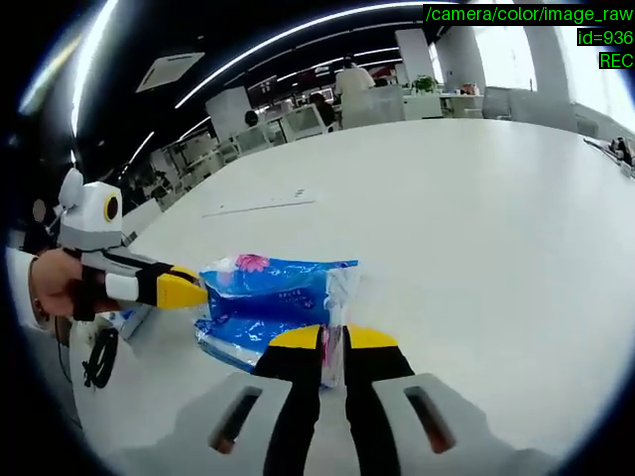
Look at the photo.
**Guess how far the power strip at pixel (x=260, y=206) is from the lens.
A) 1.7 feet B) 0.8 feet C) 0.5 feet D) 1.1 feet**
D

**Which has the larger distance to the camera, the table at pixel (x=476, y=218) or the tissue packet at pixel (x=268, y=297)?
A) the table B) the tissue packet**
A

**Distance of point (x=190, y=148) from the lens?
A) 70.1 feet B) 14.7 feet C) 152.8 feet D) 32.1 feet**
B

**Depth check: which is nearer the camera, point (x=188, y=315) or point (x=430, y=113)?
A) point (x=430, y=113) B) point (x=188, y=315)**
B

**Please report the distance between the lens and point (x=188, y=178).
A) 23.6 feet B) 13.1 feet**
B

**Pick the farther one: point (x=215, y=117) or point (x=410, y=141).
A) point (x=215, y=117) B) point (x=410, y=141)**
A

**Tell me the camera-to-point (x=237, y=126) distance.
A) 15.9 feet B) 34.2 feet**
A

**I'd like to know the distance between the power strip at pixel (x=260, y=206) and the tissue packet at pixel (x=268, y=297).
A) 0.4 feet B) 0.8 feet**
B

